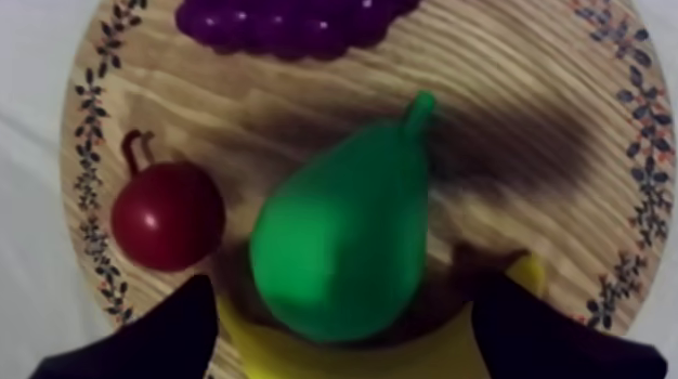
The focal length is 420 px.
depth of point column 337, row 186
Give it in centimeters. 14.0 centimeters.
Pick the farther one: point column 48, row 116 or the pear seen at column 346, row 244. Point column 48, row 116.
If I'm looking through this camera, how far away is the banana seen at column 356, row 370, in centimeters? 17.6 centimeters.
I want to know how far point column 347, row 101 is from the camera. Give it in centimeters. 18.9 centimeters.
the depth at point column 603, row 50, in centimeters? 15.2 centimeters.
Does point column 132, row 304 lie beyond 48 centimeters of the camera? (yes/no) No.
